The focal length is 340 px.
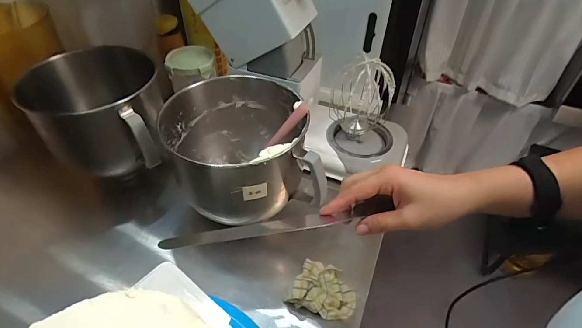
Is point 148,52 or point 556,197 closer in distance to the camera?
point 556,197

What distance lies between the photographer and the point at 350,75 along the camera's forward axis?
0.629 m

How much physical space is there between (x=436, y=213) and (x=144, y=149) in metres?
0.470

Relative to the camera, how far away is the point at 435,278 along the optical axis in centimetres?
133.6

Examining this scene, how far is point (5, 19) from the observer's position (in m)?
0.706

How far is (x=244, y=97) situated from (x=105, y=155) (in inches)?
10.51

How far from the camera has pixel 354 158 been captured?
27.95 inches

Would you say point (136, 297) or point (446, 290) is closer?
point (136, 297)

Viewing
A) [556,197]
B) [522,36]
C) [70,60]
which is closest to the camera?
[556,197]

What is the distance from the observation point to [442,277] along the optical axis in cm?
136.5

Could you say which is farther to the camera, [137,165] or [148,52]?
[148,52]

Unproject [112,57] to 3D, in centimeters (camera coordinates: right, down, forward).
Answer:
(-32.0, -18.9, 61.5)

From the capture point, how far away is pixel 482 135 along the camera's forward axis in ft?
4.615

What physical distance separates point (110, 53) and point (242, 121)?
0.262 metres

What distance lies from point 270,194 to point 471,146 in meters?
1.219

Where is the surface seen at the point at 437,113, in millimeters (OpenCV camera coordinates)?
(575, -200, 1353)

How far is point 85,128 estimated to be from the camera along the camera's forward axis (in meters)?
0.567

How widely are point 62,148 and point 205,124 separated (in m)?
0.245

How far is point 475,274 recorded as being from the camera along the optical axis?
137.4 centimetres

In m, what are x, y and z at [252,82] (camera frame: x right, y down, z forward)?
(-0.067, -0.143, 0.605)

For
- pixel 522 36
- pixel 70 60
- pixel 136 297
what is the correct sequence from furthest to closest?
1. pixel 522 36
2. pixel 70 60
3. pixel 136 297

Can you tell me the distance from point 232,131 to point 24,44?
1.609ft

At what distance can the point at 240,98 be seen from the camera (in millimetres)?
628
